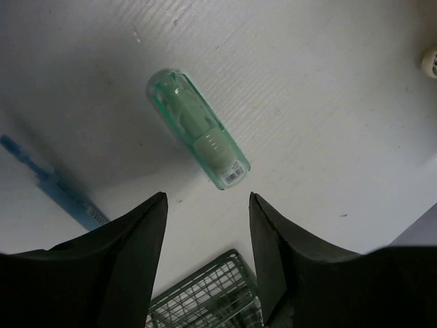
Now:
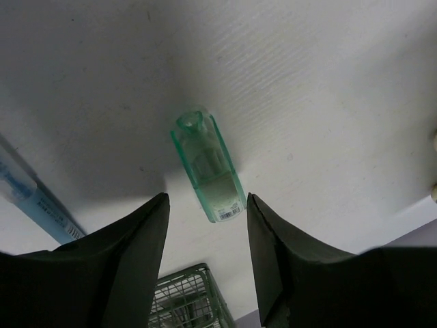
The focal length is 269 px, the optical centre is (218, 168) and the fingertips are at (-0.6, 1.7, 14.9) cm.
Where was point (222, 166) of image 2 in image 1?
[210, 124]
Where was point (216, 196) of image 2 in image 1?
[214, 156]
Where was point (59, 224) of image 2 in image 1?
[80, 206]
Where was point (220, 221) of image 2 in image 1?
[227, 186]
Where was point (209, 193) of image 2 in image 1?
[206, 152]
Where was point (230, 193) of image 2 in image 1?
[227, 152]
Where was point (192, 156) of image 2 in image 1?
[177, 115]
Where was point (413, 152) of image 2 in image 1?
[407, 86]
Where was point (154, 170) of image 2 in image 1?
[153, 142]
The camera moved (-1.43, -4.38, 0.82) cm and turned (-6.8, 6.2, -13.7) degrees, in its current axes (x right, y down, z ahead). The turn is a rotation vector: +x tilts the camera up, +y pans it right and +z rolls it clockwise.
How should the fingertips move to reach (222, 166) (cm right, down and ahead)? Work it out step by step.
Match in image 1: (210, 124)
Lens distortion: small
Corrected for the turn = (210, 124) rotated by (6.8, -6.2, 13.7) degrees = (195, 86)
Parallax in y = 86 − 166 = -80 px
Pixels from centre = 86 − 168 = -82 px
Depth = (focal length × move down − pixels from centre × move ahead) / parallax = (269 × (-4.38) − (-82) × 0.82) / (-80) = (-1178.22 − (-67.24)) / (-80) = -1110.98 / (-80) = 13.9 cm
Right of the camera = (x − centre x) × depth / focal length = (222 − 218) × 13.9 / 269 = 0.2 cm
Down from the camera = (y − centre y) × depth / focal length = (166 − 168) × 13.9 / 269 = -0.1 cm
From the fingertips = (right, down, depth) − fingertips = (0.2, -0.1, 13.9) − (-0.6, 1.7, 14.9) = (0.8, -1.8, -1.0) cm
Would closing now pinch that exact spot? no
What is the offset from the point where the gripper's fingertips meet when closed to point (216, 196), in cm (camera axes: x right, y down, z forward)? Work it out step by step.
Match in image 1: (214, 156)
Lens distortion: small
Corrected for the turn = (214, 156) rotated by (6.8, -6.2, 13.7) degrees = (192, 120)
Parallax in y = 120 − 196 = -76 px
Pixels from centre = 120 − 168 = -48 px
Depth = (focal length × move down − pixels from centre × move ahead) / parallax = (269 × (-4.38) − (-48) × 0.82) / (-76) = (-1178.22 − (-39.36)) / (-76) = -1138.86 / (-76) = 15.0 cm
Right of the camera = (x − centre x) × depth / focal length = (216 − 218) × 15.0 / 269 = -0.1 cm
Down from the camera = (y − centre y) × depth / focal length = (196 − 168) × 15.0 / 269 = 1.6 cm
From the fingertips = (right, down, depth) − fingertips = (-0.1, 1.6, 15.0) − (-0.6, 1.7, 14.9) = (0.5, -0.1, 0.1) cm
Would closing now pinch that exact spot? yes
